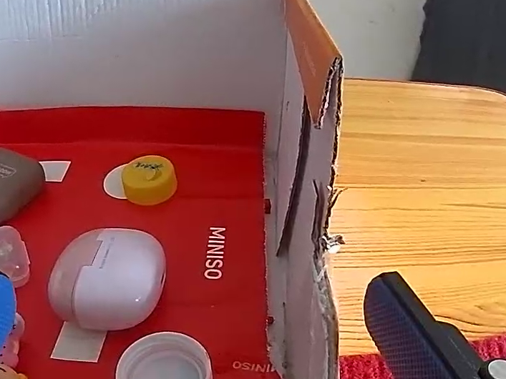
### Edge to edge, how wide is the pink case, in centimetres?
About 4.8cm across.

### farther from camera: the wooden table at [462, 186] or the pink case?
Looks like the wooden table.

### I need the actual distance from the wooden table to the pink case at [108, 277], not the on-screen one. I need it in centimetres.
It's about 23.4cm.

